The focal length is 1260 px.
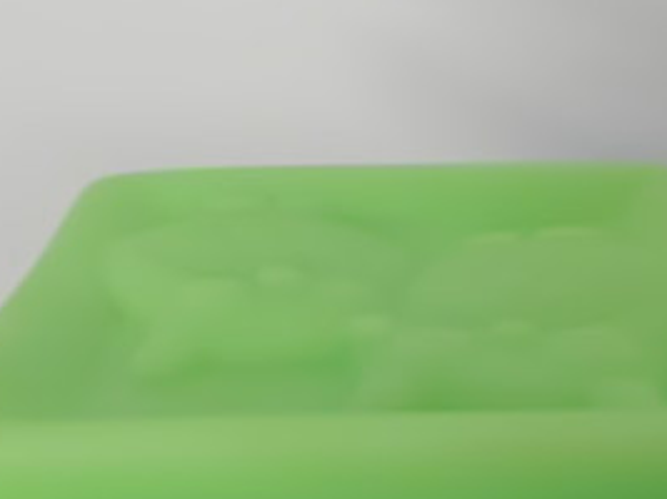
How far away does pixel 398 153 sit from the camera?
0.846ft

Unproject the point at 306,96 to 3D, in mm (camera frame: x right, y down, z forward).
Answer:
(-6, -31, 255)

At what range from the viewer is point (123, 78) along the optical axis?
0.843ft

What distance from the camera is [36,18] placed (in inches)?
10.02

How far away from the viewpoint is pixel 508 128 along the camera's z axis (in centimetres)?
25.5

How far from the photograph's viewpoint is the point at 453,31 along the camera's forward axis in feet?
0.82

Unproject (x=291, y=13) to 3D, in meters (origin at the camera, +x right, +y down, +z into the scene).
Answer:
(-0.008, -0.047, 0.251)

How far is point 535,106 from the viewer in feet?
0.83

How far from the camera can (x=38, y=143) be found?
0.26 m

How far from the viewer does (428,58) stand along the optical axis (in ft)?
0.83

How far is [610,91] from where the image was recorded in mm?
251

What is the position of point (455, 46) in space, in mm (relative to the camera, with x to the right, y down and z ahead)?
(24, -41, 250)
